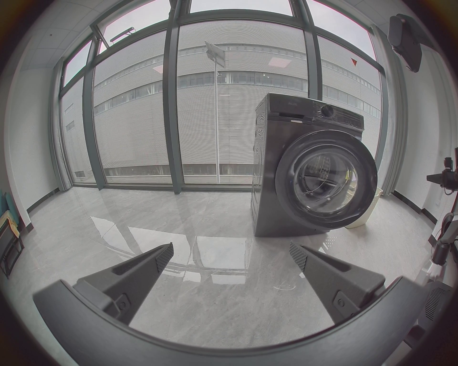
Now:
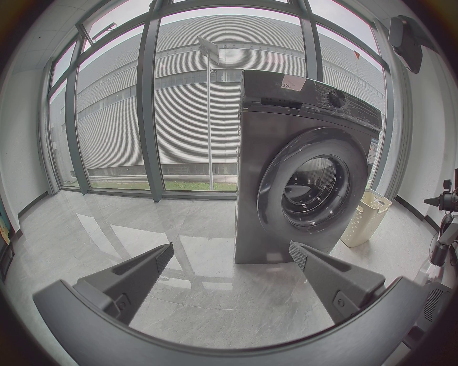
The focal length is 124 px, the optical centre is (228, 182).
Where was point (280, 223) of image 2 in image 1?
[291, 197]
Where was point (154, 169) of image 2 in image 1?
[176, 163]
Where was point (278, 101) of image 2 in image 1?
[289, 114]
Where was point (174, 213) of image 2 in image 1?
[196, 202]
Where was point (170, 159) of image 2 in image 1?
[190, 155]
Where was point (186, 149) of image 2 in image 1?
[205, 147]
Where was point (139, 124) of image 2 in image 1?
[165, 124]
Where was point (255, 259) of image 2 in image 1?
[271, 231]
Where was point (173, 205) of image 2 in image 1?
[193, 196]
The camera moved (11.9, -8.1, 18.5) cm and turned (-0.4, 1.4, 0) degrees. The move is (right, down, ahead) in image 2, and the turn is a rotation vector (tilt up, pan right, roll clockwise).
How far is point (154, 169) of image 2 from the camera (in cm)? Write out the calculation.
Same point in image 1: (176, 163)
Lens distortion: too large to triangulate
Estimated depth: about 107.7 cm
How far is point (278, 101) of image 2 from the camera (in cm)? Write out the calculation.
Same point in image 1: (289, 114)
Lens distortion: too large to triangulate
Estimated depth: about 27.8 cm
